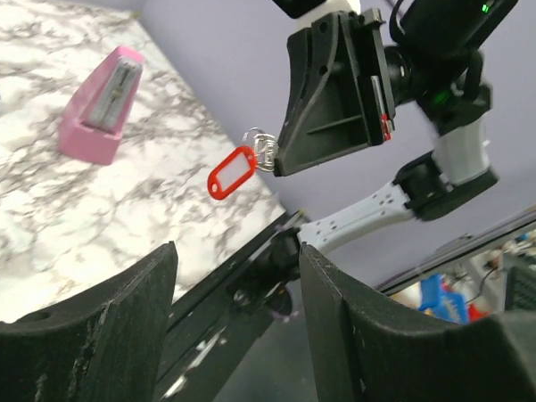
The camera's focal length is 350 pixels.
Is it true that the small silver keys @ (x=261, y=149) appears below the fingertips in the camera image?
nope

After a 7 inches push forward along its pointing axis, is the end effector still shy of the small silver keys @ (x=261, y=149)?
nope

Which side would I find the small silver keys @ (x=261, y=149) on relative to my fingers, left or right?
right

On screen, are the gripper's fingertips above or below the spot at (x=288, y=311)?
above

